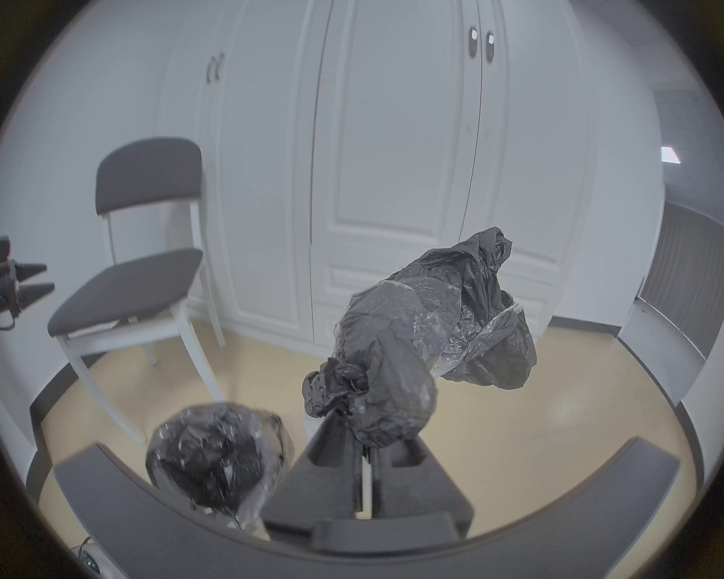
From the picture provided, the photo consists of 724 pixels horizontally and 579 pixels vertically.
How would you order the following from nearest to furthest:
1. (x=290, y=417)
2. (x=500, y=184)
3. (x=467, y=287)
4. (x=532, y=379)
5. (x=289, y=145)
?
(x=467, y=287) < (x=500, y=184) < (x=289, y=145) < (x=290, y=417) < (x=532, y=379)

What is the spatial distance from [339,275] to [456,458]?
63.8cm

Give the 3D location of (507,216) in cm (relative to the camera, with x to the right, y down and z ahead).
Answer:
(37.2, -18.8, 41.4)

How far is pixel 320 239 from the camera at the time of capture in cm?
53.3

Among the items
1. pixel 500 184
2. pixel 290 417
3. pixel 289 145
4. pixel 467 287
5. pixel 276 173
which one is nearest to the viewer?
pixel 467 287

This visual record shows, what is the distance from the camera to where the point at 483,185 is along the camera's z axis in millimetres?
395

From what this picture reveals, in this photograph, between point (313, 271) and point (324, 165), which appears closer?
point (324, 165)

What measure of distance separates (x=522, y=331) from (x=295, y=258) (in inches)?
22.64

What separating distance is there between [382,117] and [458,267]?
479 millimetres

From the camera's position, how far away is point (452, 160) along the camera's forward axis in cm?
38.6

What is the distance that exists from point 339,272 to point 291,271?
0.525 ft

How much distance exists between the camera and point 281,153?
1.445 ft

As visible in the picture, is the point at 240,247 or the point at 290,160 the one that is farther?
the point at 240,247

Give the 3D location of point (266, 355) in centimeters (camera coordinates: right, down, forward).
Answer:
(-39.0, 26.5, 72.4)

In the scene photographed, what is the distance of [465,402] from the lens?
0.594 metres

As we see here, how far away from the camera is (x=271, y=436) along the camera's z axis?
0.267 metres

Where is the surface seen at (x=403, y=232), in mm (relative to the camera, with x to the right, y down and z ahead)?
(106, -148, 486)

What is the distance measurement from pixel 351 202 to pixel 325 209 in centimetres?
7.1

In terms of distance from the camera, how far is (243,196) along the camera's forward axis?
511mm

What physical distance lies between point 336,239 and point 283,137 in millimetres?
322

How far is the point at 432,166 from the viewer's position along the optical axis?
1.322 ft

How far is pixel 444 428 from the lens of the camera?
1.660 ft

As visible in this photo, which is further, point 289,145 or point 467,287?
point 289,145
